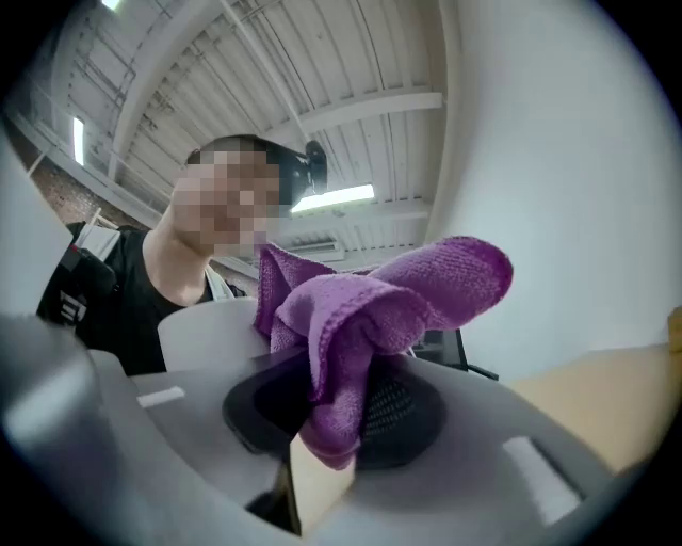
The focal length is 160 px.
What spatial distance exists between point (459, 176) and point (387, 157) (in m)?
0.924

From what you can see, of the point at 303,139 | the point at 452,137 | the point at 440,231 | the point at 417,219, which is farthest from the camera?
the point at 417,219

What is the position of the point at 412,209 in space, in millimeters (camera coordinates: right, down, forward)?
(1158, -911, 2390)

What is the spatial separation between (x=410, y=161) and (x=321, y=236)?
245.2 cm

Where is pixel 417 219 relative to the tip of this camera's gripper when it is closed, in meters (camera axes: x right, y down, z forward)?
(1.470, -0.957, 2.758)

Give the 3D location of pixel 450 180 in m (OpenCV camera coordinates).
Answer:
(1.270, -0.993, 1.539)

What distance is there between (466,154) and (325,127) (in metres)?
1.325

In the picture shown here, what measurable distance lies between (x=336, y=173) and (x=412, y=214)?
4.439 ft

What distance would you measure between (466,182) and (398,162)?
0.955 meters

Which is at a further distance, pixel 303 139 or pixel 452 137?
pixel 303 139

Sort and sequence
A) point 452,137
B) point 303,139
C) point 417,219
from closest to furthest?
point 452,137 → point 303,139 → point 417,219

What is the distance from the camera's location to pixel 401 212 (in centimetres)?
244.4

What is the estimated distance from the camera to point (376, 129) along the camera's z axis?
1469 mm

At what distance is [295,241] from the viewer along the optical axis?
400.2 centimetres

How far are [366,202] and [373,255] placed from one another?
1.743m

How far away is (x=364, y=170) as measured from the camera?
202.2 cm

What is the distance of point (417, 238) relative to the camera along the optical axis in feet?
11.503

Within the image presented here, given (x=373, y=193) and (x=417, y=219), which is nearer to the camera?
(x=373, y=193)

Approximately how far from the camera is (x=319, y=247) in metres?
3.892

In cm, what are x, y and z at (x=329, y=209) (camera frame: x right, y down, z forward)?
(-19.7, -105.1, 289.4)

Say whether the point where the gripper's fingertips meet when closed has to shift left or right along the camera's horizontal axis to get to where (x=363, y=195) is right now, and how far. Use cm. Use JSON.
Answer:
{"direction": "right", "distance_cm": 27.4}

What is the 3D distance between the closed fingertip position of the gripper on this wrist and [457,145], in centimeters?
195.3

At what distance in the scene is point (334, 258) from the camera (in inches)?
165.08

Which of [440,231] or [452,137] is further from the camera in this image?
[440,231]

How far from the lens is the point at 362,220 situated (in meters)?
2.678

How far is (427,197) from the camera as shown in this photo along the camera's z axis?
2.323 metres
